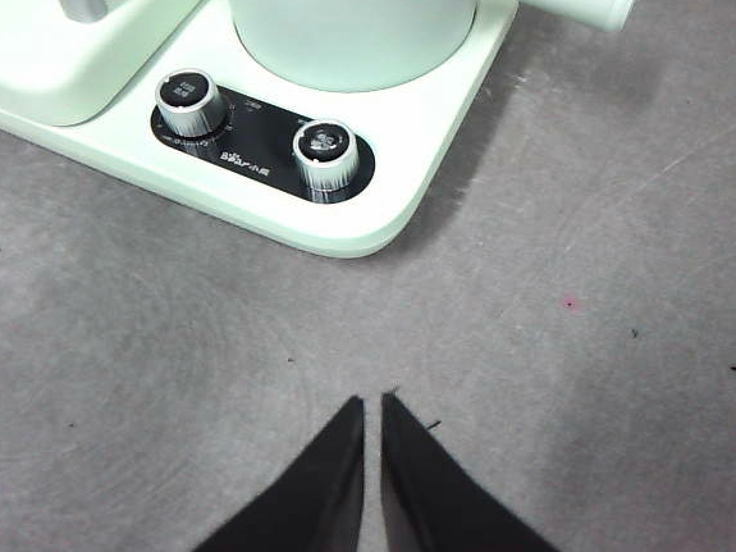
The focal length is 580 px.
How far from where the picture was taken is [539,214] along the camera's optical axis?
0.360m

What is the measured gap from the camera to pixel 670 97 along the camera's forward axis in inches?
15.74

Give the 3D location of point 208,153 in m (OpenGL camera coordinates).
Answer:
(-0.088, 0.068, -0.319)

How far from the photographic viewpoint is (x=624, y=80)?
409 mm

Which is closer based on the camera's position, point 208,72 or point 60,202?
point 208,72

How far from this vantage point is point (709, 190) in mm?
363

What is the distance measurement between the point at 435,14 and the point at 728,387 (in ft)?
0.823

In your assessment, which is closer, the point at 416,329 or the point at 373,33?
the point at 373,33

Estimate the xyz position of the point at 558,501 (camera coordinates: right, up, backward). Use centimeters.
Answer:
(9.3, -11.0, -28.2)

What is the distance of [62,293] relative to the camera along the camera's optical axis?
346 mm

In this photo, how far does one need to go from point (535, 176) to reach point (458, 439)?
0.178m

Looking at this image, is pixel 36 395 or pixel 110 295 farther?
pixel 110 295

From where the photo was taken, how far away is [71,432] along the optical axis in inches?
12.06

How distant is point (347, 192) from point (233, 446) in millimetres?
145

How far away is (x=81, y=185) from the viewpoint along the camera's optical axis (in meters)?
0.383

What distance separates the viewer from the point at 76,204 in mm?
376

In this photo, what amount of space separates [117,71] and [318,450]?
31.0 centimetres

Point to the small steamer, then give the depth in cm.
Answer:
(350,28), 29.8 cm
